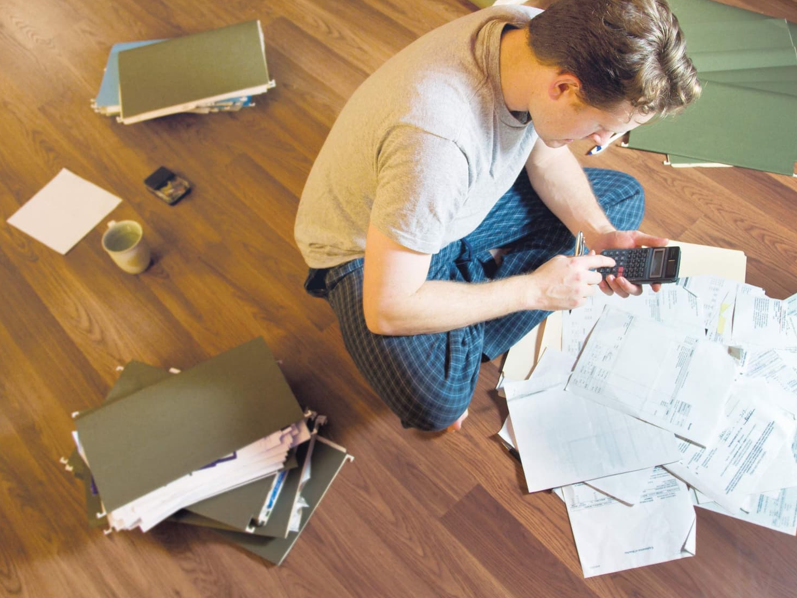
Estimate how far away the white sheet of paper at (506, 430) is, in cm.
129.1
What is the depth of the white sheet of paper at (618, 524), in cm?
119.0
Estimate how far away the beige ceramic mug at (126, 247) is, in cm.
152.1
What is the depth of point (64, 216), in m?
1.678
